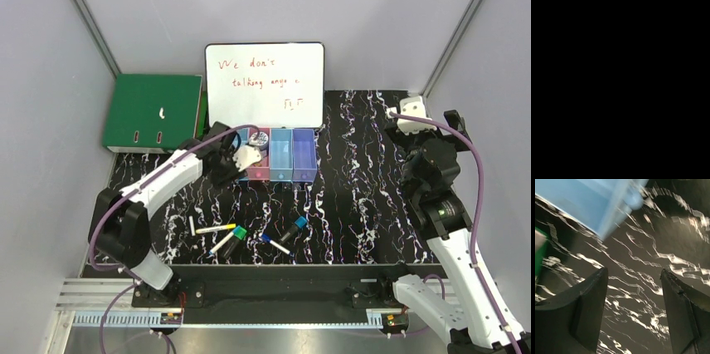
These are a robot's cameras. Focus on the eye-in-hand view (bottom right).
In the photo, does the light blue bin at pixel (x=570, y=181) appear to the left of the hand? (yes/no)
Yes.

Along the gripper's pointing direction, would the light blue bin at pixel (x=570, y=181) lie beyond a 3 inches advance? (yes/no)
Yes.

